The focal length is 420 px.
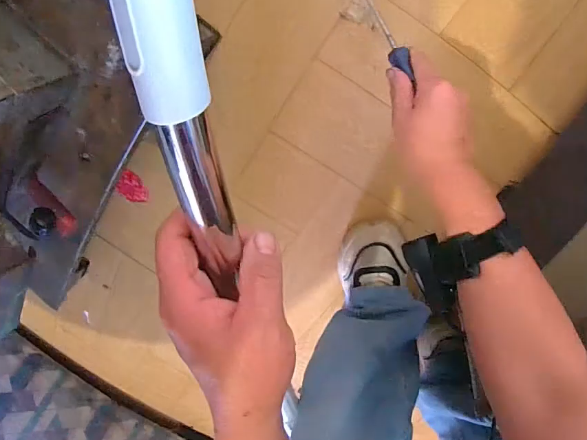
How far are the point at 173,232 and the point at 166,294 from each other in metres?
0.032

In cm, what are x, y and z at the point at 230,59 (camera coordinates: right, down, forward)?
(-8.9, -21.6, 54.0)

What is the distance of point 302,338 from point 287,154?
0.342 metres

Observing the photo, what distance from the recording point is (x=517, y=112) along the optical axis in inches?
19.56

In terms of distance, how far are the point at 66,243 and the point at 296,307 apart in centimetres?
39.4

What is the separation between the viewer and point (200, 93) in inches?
6.22

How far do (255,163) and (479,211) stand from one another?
0.366 metres

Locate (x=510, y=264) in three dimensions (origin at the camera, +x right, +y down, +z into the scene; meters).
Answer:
(0.160, 0.035, 0.283)

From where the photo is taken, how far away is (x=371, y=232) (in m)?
0.590

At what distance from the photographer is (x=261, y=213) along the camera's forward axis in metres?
0.649

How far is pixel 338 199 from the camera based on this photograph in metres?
0.611

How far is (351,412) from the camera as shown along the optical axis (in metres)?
0.388

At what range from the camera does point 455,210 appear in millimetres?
322

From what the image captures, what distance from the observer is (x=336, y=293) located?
68.3 centimetres

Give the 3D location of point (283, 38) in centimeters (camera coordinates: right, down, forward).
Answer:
(-1.7, -23.6, 51.7)

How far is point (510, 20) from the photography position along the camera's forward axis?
0.445 meters

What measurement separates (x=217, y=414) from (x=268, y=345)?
0.057m
